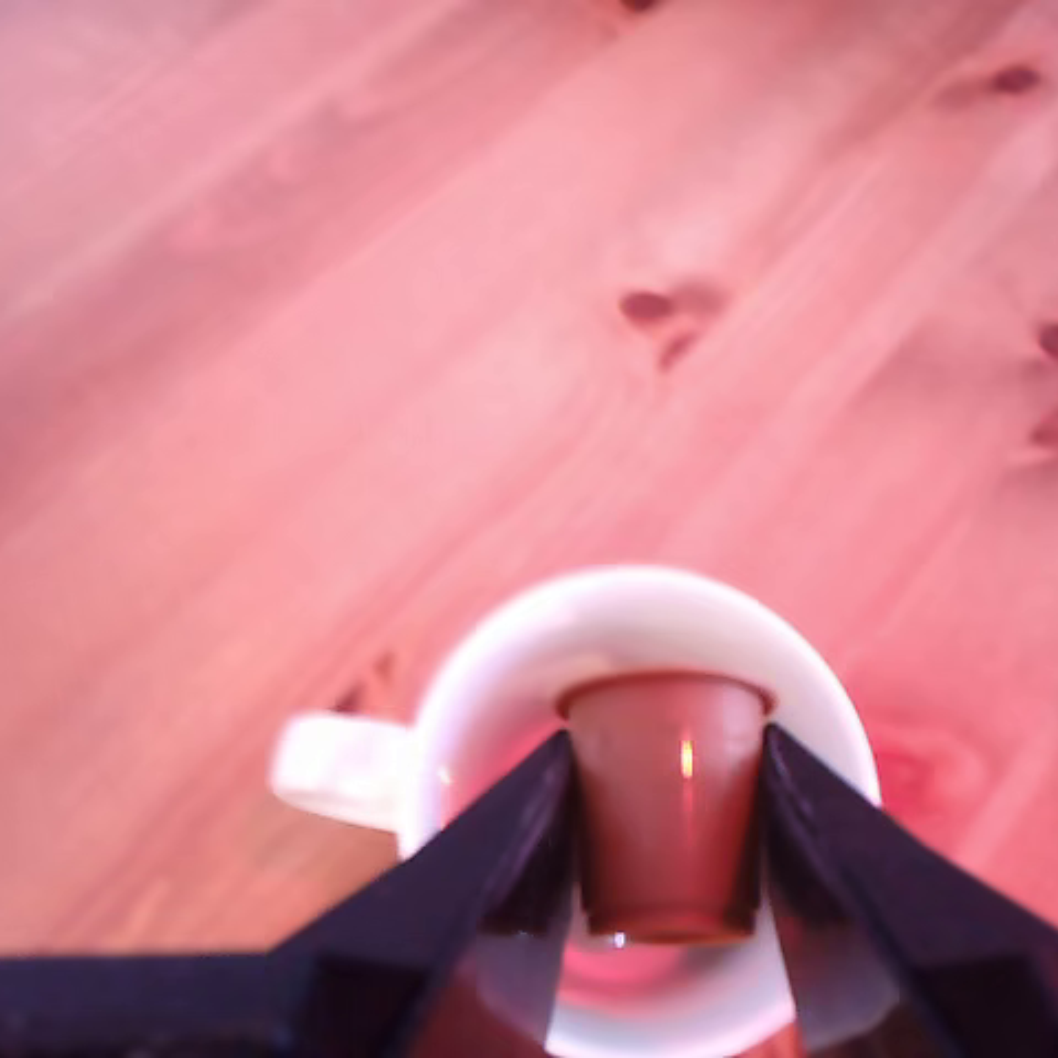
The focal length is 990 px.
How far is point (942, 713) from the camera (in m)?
0.261
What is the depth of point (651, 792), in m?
0.111
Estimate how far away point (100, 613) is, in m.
0.251
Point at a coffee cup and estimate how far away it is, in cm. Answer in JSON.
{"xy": [510, 664], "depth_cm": 18.1}
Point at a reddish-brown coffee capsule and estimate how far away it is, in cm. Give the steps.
Pixel: (664, 805)
Opposite edges: (667, 673), (667, 942)
Size in the image = 942 - 673 = 269 px
True size ~ 2.9 cm
Depth = focal length * true size / size in the image = 990 * 2.9 / 269 = 10.7 cm
